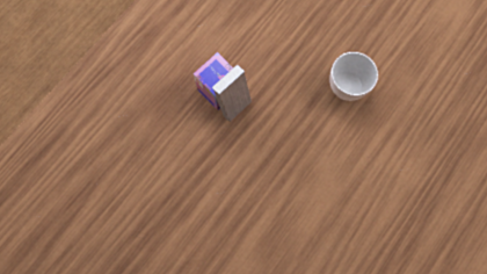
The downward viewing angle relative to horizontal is 76°.
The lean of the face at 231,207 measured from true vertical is 90°.
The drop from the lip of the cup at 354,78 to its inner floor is 0.05 meters.
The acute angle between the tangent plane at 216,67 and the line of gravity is 90°.
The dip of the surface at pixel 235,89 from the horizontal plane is 80°.
